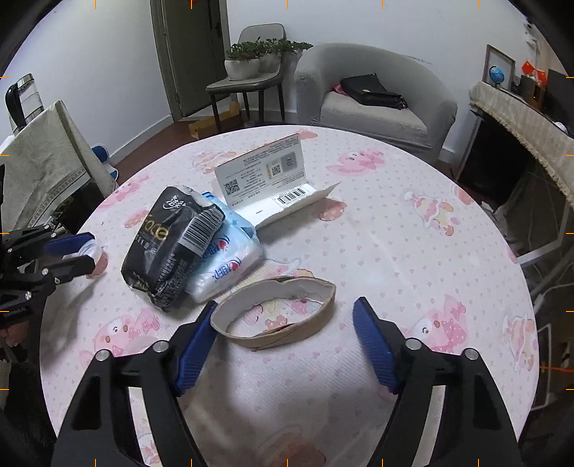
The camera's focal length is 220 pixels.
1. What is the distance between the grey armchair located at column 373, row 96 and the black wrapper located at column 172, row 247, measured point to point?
109.1 cm
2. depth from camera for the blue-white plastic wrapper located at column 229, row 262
12.9 cm
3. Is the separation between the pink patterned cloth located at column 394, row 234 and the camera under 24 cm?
Yes
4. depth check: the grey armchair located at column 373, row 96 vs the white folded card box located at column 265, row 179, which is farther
The grey armchair
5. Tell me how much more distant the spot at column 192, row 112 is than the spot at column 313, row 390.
191.3 cm
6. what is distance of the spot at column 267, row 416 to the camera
8.6 cm
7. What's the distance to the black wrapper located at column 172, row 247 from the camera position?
10.9 cm
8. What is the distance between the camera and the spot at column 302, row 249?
15.2 cm
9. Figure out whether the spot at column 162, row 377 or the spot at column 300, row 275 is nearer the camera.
The spot at column 162, row 377
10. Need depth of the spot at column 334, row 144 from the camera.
24.7 cm
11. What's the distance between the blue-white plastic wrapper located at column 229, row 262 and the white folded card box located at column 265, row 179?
7.6 cm
